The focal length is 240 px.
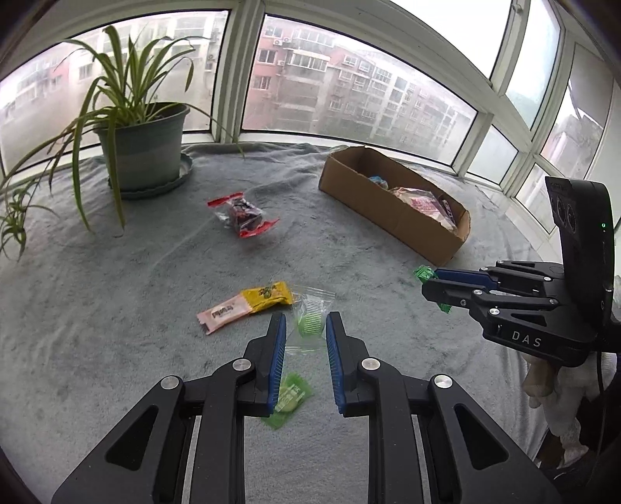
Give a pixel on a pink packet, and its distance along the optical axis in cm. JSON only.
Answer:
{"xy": [222, 313], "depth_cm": 19.4}

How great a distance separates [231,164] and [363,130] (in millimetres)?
388

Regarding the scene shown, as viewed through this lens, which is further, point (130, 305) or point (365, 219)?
point (365, 219)

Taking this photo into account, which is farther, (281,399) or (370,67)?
(370,67)

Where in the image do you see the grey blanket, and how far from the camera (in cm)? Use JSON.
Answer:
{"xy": [116, 294], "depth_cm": 17.6}

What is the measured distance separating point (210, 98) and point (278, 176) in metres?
0.236

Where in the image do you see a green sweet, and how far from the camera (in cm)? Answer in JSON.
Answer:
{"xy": [310, 319], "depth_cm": 11.4}

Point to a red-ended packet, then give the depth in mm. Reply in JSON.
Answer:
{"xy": [242, 216], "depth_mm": 259}

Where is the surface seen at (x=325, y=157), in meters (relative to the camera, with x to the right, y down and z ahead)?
(0.043, -0.222, 0.497)

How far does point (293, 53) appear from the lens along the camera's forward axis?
1.184ft

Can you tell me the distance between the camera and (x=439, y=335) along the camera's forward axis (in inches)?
9.29

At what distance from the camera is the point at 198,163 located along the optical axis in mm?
370

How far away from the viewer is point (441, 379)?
0.200 feet

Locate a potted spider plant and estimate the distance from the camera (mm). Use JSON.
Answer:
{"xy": [141, 147], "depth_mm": 222}

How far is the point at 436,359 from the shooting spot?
0.212 metres

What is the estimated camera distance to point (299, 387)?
0.167 metres

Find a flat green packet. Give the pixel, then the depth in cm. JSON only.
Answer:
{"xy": [289, 399], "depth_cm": 15.8}

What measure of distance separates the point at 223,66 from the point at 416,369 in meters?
0.553

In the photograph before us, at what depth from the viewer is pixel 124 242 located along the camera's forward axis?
0.719ft

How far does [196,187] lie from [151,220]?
9.3 cm

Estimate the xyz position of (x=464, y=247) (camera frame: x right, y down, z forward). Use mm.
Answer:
(313, -21, 397)

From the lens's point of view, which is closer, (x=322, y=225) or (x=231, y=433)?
(x=231, y=433)

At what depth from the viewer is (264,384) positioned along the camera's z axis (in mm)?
68
